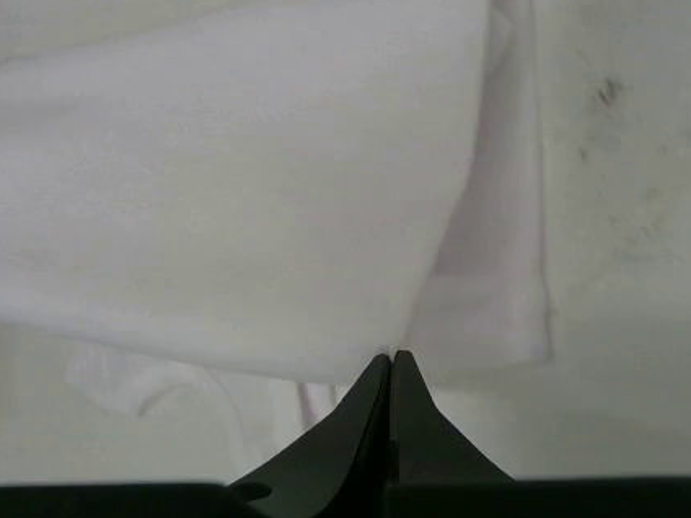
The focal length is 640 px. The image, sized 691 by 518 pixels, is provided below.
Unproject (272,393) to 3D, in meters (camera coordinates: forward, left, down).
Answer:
(0.279, 0.031, 0.058)

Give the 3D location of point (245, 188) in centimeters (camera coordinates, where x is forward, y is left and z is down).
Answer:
(25.4, 3.8, -2.7)

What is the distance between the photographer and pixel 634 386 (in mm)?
179

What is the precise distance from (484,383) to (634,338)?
53mm

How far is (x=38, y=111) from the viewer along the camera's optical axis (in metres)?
0.318

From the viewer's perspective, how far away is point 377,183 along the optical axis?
0.226m

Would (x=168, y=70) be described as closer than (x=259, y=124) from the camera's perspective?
No

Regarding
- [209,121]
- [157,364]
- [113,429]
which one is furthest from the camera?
[113,429]

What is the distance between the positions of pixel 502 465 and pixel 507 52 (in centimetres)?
13.5

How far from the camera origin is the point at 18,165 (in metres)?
0.311

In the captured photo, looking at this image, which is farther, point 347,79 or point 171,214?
point 171,214

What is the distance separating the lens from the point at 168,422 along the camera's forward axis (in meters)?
0.329

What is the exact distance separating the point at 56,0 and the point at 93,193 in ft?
0.518

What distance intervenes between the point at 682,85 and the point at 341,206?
11.7 centimetres

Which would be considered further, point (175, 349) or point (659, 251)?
point (175, 349)

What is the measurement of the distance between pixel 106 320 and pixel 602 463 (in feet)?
0.653

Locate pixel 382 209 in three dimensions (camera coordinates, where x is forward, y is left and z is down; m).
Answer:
(0.225, -0.013, -0.017)

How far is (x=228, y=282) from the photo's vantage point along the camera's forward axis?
251 mm

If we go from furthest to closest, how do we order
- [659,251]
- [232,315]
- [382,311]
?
[232,315] → [382,311] → [659,251]

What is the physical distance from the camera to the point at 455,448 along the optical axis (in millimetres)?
88

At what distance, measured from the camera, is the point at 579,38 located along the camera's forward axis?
0.612 ft

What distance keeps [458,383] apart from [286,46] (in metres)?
0.142

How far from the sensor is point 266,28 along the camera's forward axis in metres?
0.259
